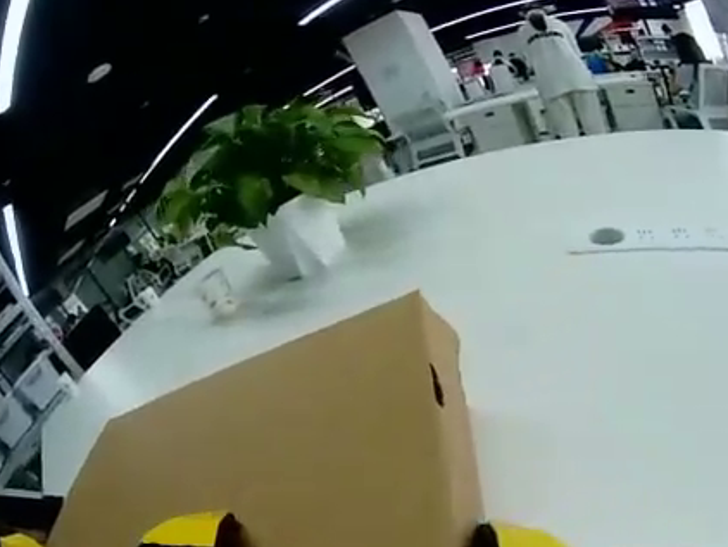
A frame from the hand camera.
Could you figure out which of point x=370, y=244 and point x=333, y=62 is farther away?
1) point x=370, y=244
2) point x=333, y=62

2

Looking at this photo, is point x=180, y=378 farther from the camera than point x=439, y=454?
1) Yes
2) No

1

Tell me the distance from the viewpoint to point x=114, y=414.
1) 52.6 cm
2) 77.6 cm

1

